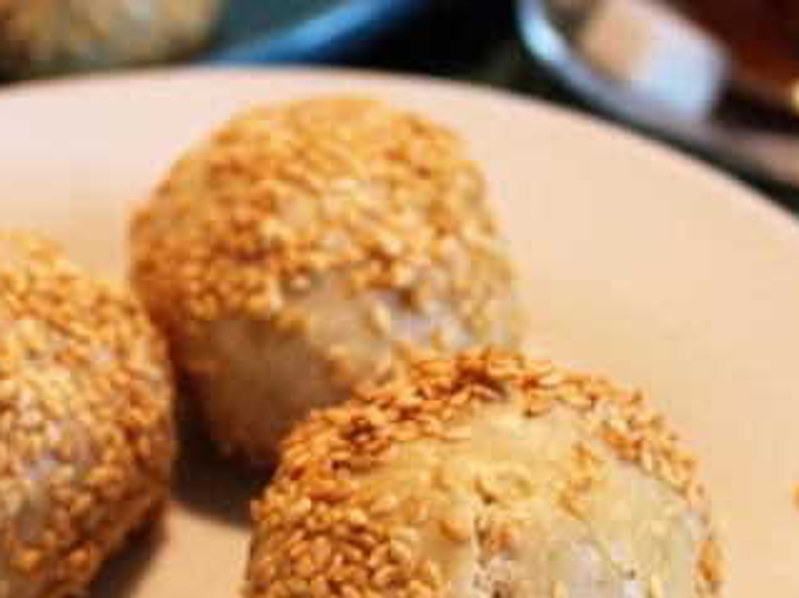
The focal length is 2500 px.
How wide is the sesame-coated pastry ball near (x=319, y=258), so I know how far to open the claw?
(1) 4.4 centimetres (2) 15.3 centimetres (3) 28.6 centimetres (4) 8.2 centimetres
1
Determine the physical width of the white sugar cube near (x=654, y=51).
1.5 centimetres
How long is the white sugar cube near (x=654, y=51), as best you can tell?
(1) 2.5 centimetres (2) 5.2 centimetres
1
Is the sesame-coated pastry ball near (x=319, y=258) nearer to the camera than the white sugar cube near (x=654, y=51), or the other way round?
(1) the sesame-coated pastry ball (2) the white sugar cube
1
